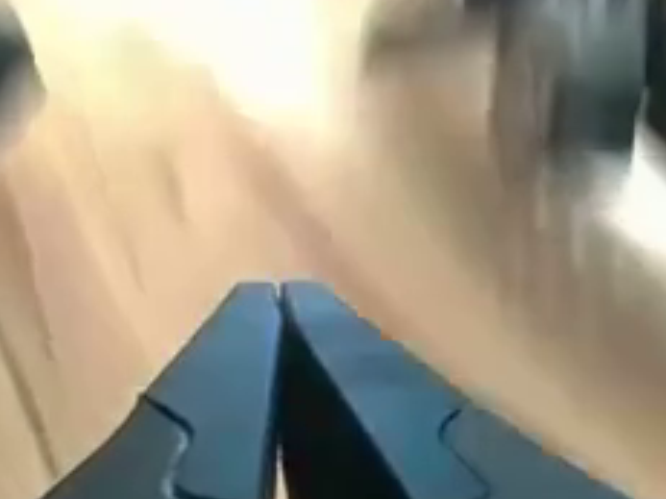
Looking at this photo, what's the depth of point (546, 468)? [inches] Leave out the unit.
2.7
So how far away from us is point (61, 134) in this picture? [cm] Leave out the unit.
36.5
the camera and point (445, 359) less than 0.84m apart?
yes
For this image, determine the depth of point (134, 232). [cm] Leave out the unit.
34.1
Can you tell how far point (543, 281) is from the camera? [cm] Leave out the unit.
39.1
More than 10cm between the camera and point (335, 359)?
no
